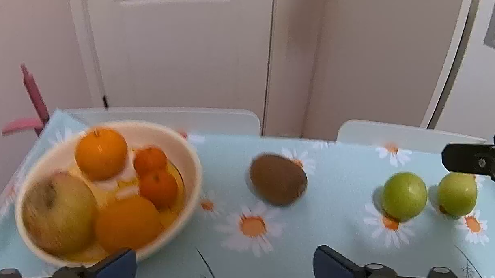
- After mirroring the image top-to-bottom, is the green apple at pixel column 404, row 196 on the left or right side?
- Right.
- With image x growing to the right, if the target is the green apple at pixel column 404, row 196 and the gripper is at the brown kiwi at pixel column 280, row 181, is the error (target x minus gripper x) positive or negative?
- Positive.
